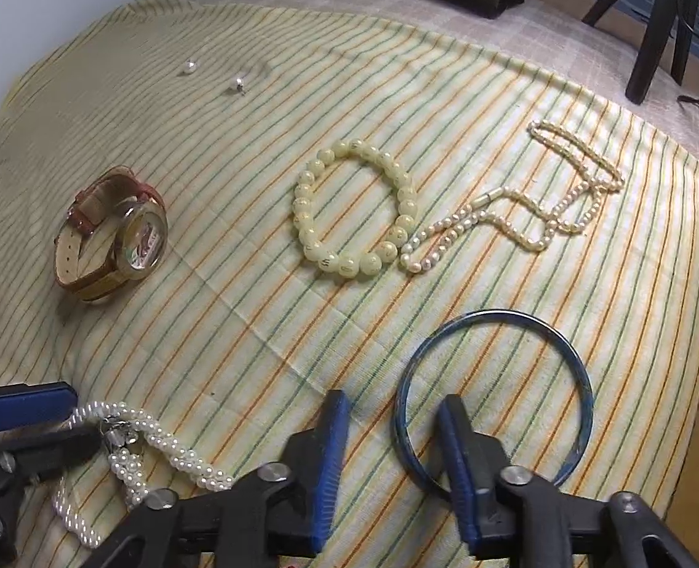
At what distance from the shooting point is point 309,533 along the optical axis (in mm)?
61

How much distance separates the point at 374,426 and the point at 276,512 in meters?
0.054

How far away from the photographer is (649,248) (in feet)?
0.440

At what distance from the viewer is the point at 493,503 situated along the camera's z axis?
0.068 metres

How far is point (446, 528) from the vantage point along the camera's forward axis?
0.324 feet

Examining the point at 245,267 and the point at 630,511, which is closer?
the point at 630,511

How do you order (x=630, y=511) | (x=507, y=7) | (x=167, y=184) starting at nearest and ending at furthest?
1. (x=630, y=511)
2. (x=167, y=184)
3. (x=507, y=7)

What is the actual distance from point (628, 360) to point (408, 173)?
0.393 feet

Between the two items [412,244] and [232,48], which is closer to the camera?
[412,244]

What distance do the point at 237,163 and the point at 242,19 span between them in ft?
0.549

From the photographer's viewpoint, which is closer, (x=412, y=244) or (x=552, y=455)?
(x=552, y=455)

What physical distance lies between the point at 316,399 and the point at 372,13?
0.265m

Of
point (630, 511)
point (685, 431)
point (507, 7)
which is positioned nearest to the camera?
point (630, 511)

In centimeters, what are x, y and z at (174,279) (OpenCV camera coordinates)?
(-7.3, -0.2, 14.5)

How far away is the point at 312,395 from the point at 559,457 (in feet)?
0.287

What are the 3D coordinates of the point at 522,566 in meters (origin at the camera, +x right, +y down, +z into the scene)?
(0.030, 0.051, 0.048)

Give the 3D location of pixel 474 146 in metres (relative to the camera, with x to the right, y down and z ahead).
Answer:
(0.057, -0.065, 0.163)

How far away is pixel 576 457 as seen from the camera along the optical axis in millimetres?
103

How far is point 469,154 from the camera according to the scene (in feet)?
0.527

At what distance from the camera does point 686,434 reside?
0.097 metres

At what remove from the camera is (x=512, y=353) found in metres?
0.121

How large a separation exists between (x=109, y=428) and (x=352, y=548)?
0.317 ft

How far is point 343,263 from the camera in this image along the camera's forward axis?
0.450 ft
